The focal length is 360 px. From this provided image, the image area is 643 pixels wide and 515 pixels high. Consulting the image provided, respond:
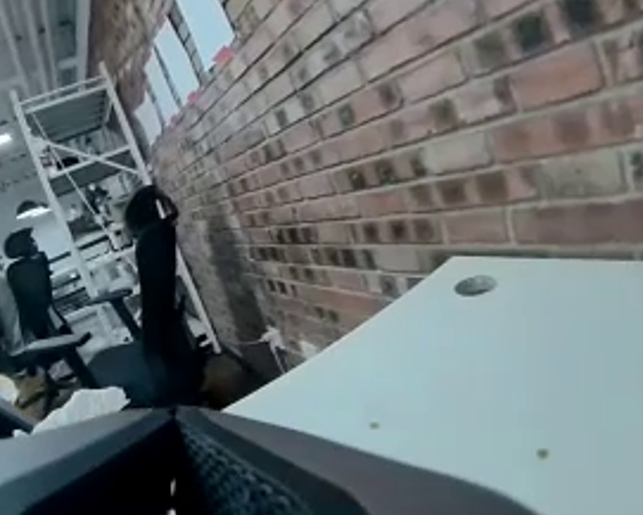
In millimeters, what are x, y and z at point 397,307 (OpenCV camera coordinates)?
(111, 71, 549)

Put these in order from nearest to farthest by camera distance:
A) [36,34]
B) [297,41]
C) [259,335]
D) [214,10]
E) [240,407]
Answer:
[240,407]
[297,41]
[214,10]
[259,335]
[36,34]

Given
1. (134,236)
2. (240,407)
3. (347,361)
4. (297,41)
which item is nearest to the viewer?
(240,407)

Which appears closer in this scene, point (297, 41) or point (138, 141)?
point (297, 41)

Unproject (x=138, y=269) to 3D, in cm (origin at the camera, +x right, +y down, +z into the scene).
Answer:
(-55.0, 4.3, 99.7)

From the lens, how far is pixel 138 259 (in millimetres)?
992

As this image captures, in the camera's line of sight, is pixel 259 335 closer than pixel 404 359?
No

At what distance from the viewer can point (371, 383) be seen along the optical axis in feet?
1.32

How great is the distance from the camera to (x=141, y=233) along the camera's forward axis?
996 mm

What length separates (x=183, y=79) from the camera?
3.695 ft

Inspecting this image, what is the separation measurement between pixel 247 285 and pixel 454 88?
112.9 cm

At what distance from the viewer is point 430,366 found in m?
0.40

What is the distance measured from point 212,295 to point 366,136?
149.4cm

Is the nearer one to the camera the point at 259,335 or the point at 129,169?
the point at 259,335

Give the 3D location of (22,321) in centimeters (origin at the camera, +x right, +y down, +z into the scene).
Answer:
(-175.6, 44.0, 163.2)

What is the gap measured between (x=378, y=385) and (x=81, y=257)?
6.466 feet

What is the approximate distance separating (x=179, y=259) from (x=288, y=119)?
1.51 m

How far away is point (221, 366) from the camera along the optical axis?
2.10m

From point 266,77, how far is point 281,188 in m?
0.30

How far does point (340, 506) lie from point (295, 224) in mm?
970

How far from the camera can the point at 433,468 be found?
27.5cm

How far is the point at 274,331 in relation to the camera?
144.1 centimetres

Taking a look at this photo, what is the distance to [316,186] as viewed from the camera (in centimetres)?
87.3
